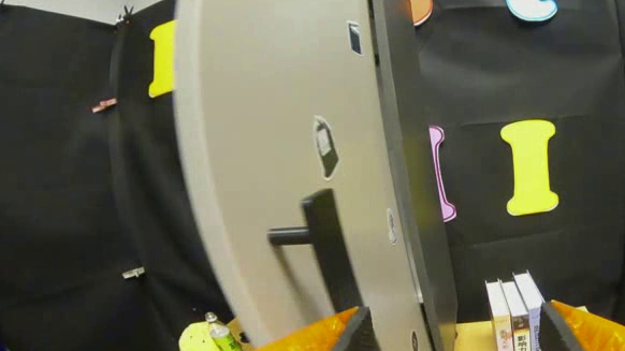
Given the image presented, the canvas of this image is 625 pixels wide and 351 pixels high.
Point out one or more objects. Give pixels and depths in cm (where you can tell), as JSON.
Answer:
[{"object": "cabinet door", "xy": [276, 117]}, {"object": "yellow-green soft toy", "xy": [198, 345], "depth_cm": 82.4}, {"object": "dark handle", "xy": [324, 250]}]

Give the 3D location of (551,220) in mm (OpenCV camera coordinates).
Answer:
(648, 156, 805)

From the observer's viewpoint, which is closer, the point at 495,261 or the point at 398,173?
the point at 398,173

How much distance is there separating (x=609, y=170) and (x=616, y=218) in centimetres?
17.8

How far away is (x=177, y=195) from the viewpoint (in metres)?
1.128

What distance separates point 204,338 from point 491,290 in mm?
751

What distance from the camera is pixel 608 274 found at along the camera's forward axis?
755 mm

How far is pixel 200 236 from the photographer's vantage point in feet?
3.689

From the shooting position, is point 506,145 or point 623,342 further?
point 506,145

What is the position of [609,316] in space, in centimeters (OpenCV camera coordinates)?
(91.2, 58.0, 77.0)

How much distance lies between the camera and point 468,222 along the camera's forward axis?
888 millimetres

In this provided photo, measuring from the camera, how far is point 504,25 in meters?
0.767

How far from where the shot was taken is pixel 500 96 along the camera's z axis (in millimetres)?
803

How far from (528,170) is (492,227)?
212 mm

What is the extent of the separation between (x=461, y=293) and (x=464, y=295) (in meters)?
0.014

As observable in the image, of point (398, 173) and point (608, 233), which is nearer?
point (398, 173)

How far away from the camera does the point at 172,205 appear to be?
114.1cm

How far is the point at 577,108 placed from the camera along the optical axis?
2.389 feet
